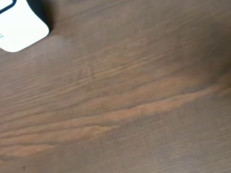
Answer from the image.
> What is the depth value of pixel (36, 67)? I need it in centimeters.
~45.5 centimeters
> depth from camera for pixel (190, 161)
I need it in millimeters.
~296 millimeters
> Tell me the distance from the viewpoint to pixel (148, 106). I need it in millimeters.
~345 millimeters
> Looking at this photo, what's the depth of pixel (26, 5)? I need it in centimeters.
~41.7 centimeters
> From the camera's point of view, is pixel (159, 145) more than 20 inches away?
no
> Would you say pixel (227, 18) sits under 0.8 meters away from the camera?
yes
